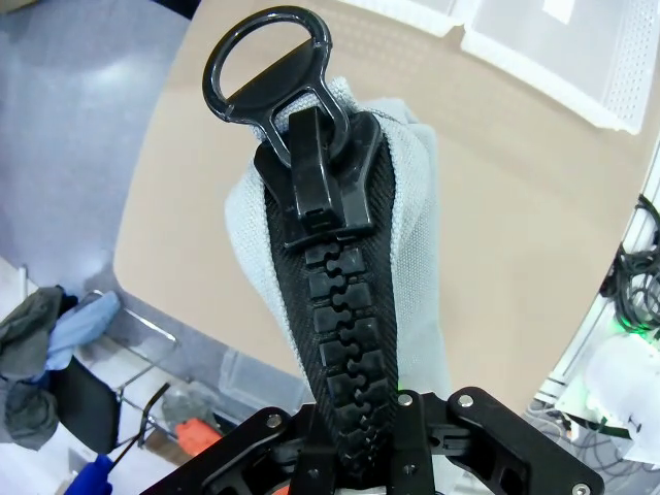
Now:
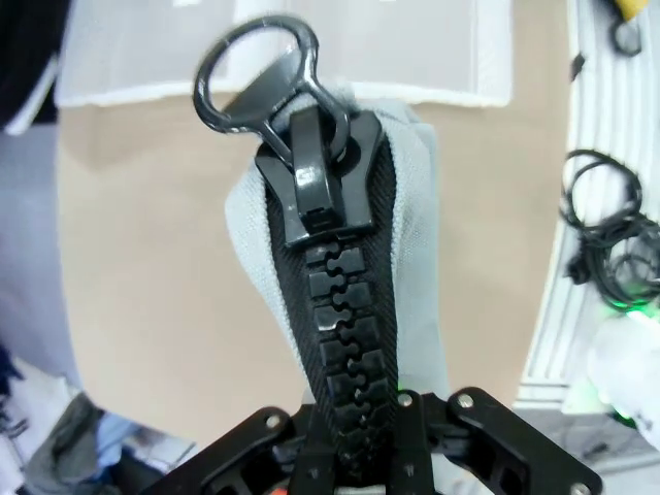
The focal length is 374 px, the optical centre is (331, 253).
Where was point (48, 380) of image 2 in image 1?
[7, 267]
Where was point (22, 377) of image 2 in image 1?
out of view
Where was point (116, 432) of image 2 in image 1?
[73, 336]
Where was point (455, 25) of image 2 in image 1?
[601, 60]
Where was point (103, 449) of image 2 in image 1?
[54, 351]
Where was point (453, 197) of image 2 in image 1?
[566, 184]
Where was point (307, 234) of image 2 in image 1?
moved
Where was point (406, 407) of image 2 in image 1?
on the gripper
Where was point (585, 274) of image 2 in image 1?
[612, 289]
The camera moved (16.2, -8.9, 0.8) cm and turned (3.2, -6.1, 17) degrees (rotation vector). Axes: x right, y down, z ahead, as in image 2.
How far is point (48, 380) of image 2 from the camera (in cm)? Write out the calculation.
In image 1: (7, 267)
Lens distortion: too large to triangulate
Depth ≈ 176.6 cm
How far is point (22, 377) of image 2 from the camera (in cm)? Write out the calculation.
In image 1: out of view, so can't triangulate
Depth ≈ 184.1 cm
